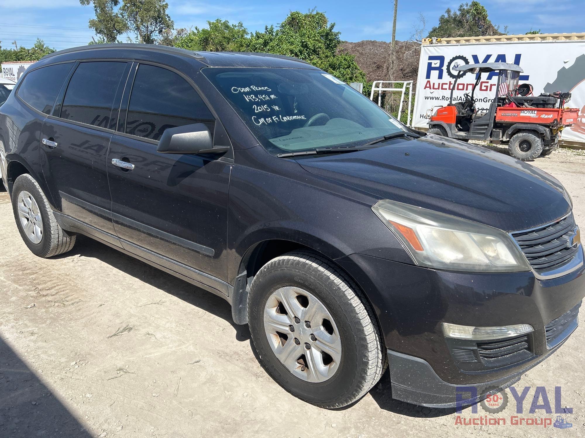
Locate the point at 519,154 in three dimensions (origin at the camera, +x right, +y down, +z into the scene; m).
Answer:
(5.86, -1.68, 11.70)

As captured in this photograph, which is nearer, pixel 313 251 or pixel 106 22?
pixel 313 251

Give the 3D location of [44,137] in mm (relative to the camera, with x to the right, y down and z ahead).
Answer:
(-2085, -689, 3822)

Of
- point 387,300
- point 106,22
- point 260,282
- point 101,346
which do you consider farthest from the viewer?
point 106,22

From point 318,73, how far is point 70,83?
206 centimetres

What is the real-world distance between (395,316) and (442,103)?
52.0 feet

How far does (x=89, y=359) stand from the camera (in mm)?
2889

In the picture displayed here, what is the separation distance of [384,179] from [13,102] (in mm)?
3910

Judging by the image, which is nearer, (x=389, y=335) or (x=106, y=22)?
(x=389, y=335)

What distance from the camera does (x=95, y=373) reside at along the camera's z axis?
9.06 feet

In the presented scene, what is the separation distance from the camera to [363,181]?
7.38 feet

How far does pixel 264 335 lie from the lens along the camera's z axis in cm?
257

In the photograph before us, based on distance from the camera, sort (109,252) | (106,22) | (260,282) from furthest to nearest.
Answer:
(106,22), (109,252), (260,282)

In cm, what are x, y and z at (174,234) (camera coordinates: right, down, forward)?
(-77, 10, 294)

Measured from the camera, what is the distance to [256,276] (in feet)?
8.36

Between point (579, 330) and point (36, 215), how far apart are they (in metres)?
4.64

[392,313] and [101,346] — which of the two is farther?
[101,346]

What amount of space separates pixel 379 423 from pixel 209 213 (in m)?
1.49

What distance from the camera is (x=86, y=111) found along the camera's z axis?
3.54m

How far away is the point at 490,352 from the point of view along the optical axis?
6.68 ft

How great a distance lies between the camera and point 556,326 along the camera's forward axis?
222cm

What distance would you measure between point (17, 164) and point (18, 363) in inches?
87.7

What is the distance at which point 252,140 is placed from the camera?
2584 millimetres
